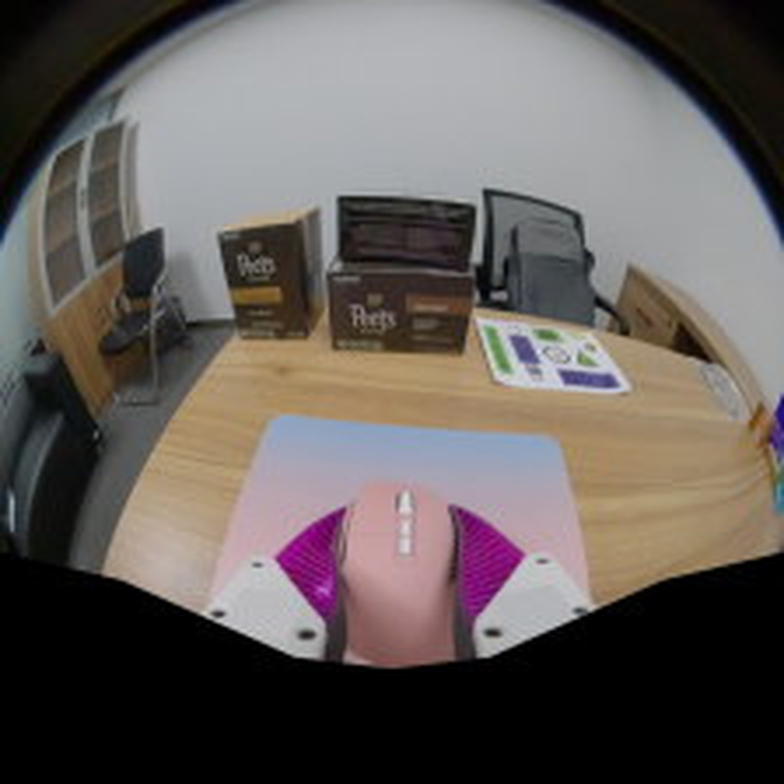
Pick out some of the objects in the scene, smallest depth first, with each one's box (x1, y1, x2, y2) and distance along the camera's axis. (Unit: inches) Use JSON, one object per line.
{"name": "blue pink mouse pad", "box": [210, 416, 592, 598], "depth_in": 8.9}
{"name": "brown coffee box", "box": [336, 192, 476, 273], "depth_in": 10.4}
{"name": "brown coffee box", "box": [217, 210, 326, 340], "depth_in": 11.5}
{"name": "brown coffee box", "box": [329, 259, 476, 354], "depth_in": 12.0}
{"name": "white printed sheet", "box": [476, 315, 630, 396], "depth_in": 13.8}
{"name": "black mesh office chair", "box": [476, 189, 630, 336], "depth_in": 33.7}

